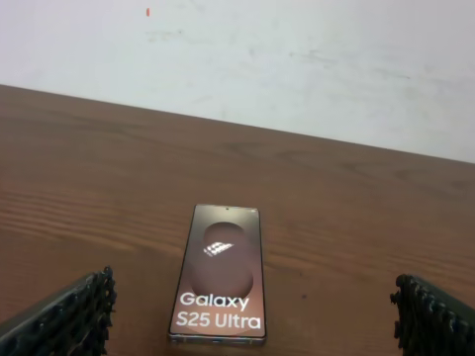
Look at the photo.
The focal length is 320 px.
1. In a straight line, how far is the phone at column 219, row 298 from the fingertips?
Estimated at 19.2 cm.
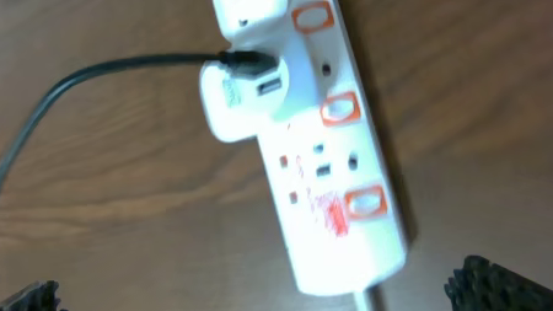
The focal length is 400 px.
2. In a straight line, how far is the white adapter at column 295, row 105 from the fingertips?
Estimated at 13.0 cm.
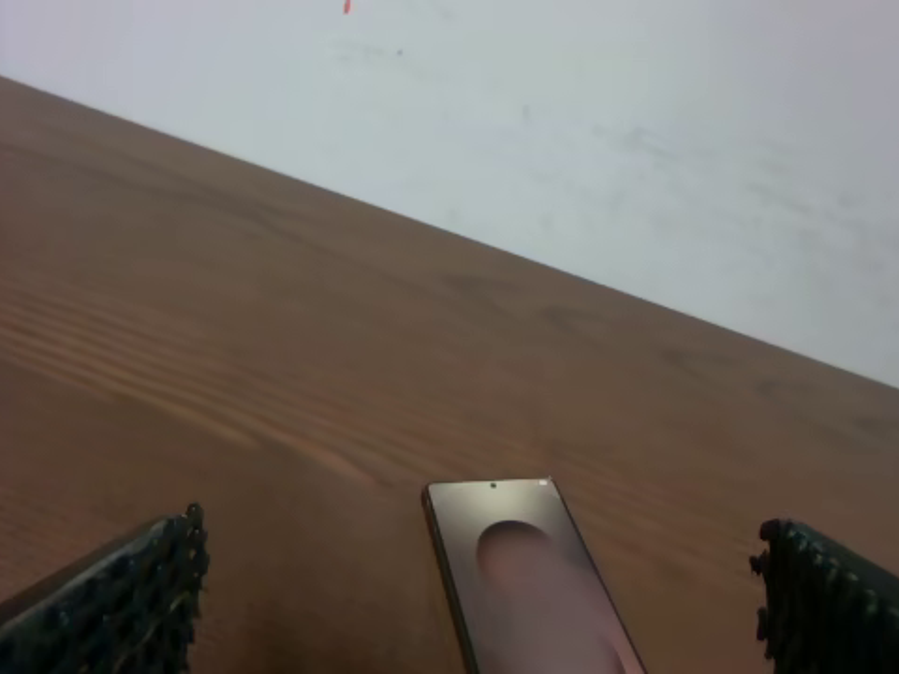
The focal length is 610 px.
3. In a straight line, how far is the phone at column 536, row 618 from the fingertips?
Estimated at 19.5 cm.
